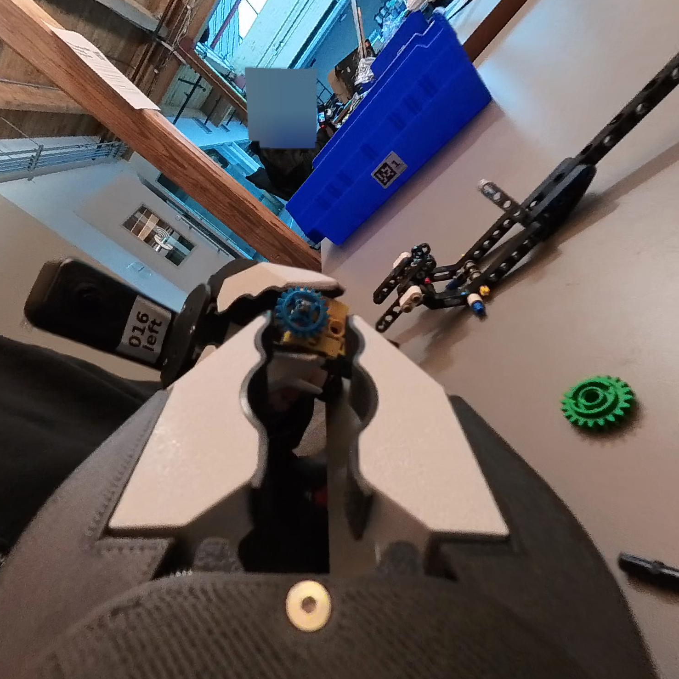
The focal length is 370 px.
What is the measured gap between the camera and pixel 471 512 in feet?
0.220

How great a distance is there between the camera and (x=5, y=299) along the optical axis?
3522 millimetres

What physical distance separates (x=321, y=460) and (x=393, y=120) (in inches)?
16.29

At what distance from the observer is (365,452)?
3.03 inches

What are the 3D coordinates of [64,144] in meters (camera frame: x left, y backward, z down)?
(3.296, -4.216, -2.307)

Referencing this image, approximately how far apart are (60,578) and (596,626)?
0.078 metres

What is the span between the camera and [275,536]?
23.8 cm

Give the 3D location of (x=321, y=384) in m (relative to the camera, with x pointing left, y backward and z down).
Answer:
(0.016, -0.287, 0.036)

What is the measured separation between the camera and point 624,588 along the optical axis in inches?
4.12

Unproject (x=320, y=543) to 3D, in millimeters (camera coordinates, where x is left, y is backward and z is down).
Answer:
(13, -218, 123)

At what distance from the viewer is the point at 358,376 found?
106 millimetres

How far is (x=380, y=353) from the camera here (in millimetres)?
109

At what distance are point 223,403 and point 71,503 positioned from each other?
35 millimetres

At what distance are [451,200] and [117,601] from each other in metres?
0.375

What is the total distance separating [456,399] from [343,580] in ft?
0.178

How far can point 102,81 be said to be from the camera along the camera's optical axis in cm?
155.0

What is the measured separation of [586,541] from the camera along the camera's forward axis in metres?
0.064

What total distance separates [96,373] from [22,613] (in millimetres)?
334
